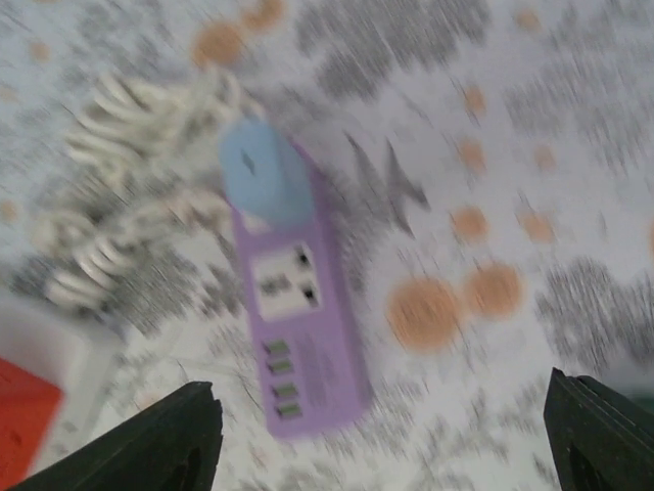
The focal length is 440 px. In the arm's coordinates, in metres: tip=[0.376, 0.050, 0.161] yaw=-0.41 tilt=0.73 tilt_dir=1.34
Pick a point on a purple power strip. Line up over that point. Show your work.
Purple power strip: pixel (316, 391)
Where the gripper would land: (438, 385)
Error right in the image ≈ -0.058 m
Error up in the image ≈ -0.002 m
Image right, in the arm's axes = (cos(yaw), sin(yaw)) = (cos(-0.41), sin(-0.41)) = (0.917, -0.399)
Image up, in the arm's axes = (-sin(yaw), cos(yaw)) = (0.399, 0.917)
Move = error right × image right + error up × image up = -0.058 × (0.917, -0.399) + (-0.002) × (0.399, 0.917) = (-0.054, 0.021) m
New position = tip + move = (0.376, 0.050) + (-0.054, 0.021) = (0.322, 0.071) m
Distance to move = √((-0.054)² + 0.021²) = 0.058 m
Lined up before moving (within 0.02 m)? 0.058 ≥ 0.02, so no
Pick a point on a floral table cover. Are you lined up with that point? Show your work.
Floral table cover: pixel (560, 145)
Where the gripper would land: (438, 385)
Error right in the image ≈ 0.075 m
Error up in the image ≈ 0.132 m
Image right, in the arm's axes = (cos(yaw), sin(yaw)) = (cos(-0.41), sin(-0.41)) = (0.917, -0.399)
Image up, in the arm's axes = (-sin(yaw), cos(yaw)) = (0.399, 0.917)
Move = error right × image right + error up × image up = 0.075 × (0.917, -0.399) + 0.132 × (0.399, 0.917) = (0.121, 0.091) m
New position = tip + move = (0.376, 0.050) + (0.121, 0.091) = (0.497, 0.141) m
Distance to move = √(0.121² + 0.091²) = 0.151 m
Lined up (within 0.02 m)? 0.151 ≥ 0.02, so no
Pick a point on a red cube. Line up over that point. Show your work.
Red cube: pixel (3, 403)
Where the gripper would land: (438, 385)
Error right in the image ≈ -0.203 m
Error up in the image ≈ -0.009 m
Image right, in the arm's axes = (cos(yaw), sin(yaw)) = (cos(-0.41), sin(-0.41)) = (0.917, -0.399)
Image up, in the arm's axes = (-sin(yaw), cos(yaw)) = (0.399, 0.917)
Move = error right × image right + error up × image up = -0.203 × (0.917, -0.399) + (-0.009) × (0.399, 0.917) = (-0.190, 0.073) m
New position = tip + move = (0.376, 0.050) + (-0.190, 0.073) = (0.186, 0.123) m
Distance to move = √((-0.190)² + 0.073²) = 0.204 m
Lined up before moving (within 0.02 m)? 0.204 ≥ 0.02, so no
